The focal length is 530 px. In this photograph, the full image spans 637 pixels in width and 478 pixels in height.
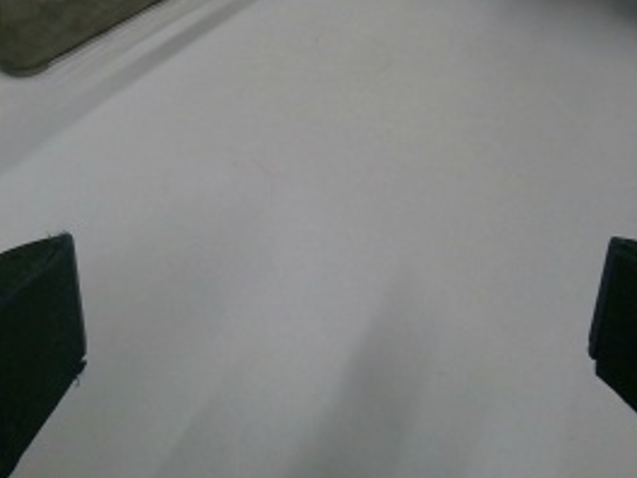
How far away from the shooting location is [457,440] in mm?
150

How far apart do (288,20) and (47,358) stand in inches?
9.35

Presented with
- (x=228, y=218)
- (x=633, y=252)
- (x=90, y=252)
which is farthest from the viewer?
(x=228, y=218)

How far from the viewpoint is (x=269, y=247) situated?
0.581 ft

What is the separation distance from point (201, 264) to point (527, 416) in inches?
4.29

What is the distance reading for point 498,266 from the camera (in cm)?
19.5

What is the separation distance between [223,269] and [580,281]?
132 mm

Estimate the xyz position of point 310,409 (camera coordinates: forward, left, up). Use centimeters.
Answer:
(14.6, 0.3, -4.7)

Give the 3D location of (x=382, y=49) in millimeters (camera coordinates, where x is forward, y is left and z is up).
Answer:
(274, -33, 100)

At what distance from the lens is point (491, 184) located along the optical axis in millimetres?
224

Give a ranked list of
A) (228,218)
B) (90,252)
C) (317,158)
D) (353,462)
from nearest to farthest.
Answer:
(353,462) < (90,252) < (228,218) < (317,158)

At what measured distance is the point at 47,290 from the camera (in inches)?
2.92

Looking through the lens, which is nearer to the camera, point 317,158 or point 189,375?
point 189,375

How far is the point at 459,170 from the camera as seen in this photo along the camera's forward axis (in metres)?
0.225

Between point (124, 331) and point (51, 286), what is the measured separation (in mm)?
76

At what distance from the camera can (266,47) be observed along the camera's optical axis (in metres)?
0.252

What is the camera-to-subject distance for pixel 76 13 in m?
0.205

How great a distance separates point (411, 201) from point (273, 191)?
54mm

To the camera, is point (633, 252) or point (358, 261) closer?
point (633, 252)

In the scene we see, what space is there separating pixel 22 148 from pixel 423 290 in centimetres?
14.9

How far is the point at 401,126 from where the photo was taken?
235 millimetres

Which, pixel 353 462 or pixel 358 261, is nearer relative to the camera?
pixel 353 462

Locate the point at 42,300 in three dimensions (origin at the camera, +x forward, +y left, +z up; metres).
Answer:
(0.073, 0.040, -0.009)
